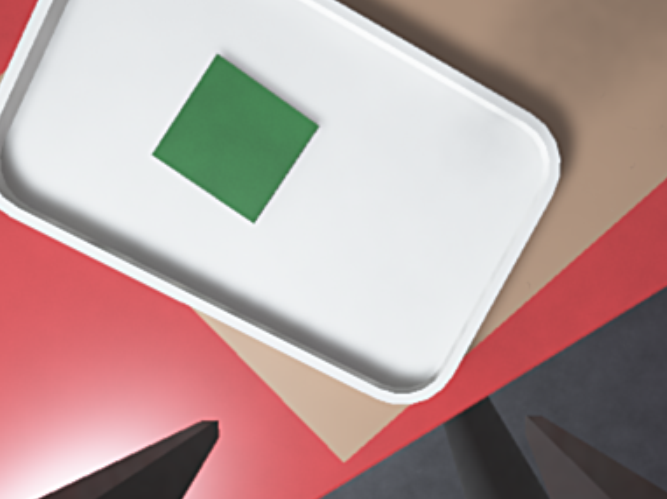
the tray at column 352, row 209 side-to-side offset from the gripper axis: Left: 1.6 centimetres
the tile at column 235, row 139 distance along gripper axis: 9.8 centimetres
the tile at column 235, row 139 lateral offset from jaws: Left: 6.9 centimetres
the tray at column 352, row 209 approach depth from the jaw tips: 10.3 centimetres
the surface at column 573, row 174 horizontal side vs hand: Right
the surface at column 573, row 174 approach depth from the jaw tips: 11.1 centimetres
